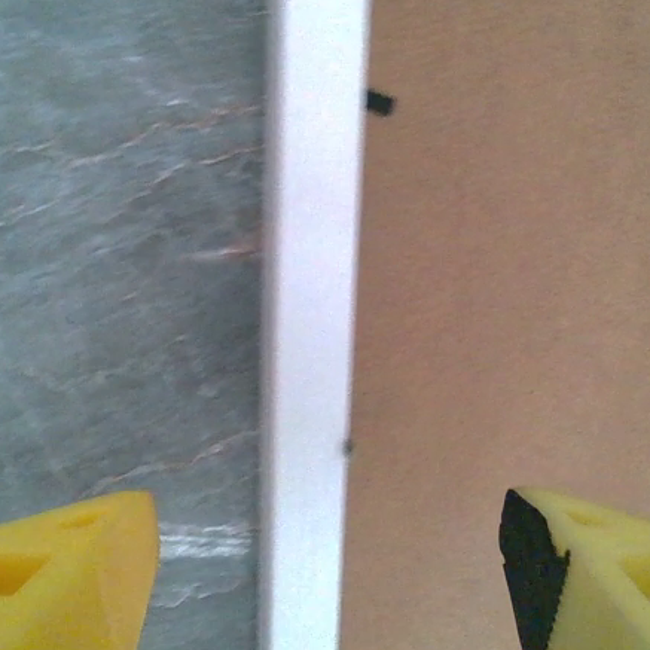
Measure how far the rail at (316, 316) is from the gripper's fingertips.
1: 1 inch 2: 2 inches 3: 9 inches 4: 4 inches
2
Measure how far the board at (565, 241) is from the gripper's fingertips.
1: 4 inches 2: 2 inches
1
